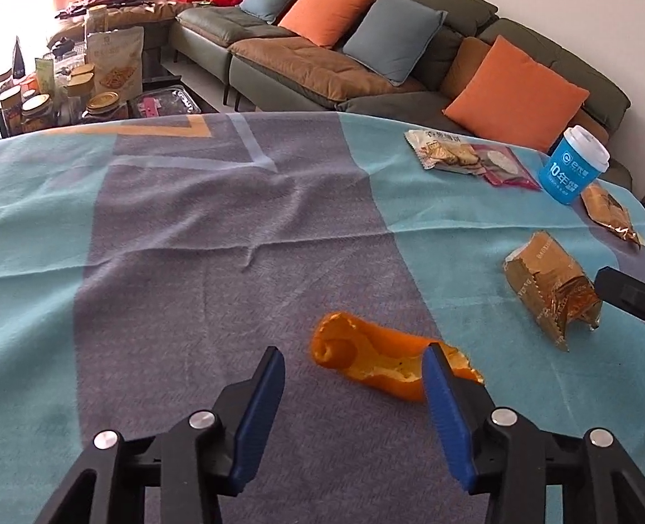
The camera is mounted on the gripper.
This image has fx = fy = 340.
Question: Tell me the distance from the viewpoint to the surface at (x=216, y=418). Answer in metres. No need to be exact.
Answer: 0.08 m.

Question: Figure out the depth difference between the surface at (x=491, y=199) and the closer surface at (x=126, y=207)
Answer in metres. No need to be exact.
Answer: 0.09 m.

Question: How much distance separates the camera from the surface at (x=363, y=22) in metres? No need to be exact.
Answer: 1.28 m.

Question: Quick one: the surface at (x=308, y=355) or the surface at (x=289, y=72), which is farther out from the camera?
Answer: The surface at (x=289, y=72).

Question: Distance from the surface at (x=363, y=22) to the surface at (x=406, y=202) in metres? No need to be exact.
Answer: 1.50 m.

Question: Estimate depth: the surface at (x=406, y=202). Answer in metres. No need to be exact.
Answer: 0.22 m.

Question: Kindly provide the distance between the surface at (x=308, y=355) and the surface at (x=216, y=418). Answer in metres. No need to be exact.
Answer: 0.07 m.

